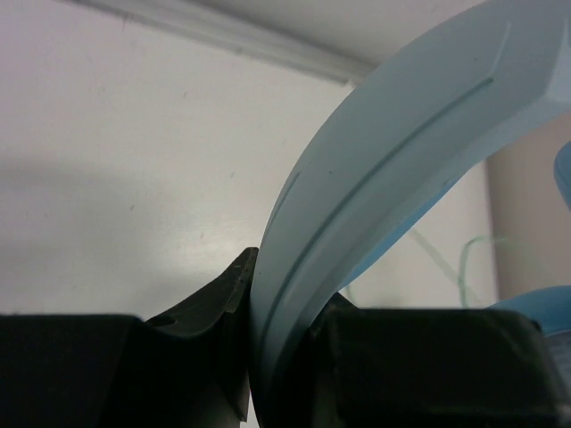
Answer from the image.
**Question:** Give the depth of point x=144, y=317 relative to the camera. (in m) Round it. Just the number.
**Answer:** 0.36

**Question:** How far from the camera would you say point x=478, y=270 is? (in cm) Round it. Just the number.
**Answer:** 82

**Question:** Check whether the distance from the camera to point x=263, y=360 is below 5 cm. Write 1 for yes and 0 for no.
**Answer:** 0

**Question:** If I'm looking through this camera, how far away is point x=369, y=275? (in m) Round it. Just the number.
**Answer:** 0.58

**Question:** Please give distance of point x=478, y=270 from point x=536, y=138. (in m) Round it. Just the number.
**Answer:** 0.35

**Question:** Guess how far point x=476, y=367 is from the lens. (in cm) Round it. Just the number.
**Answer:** 3

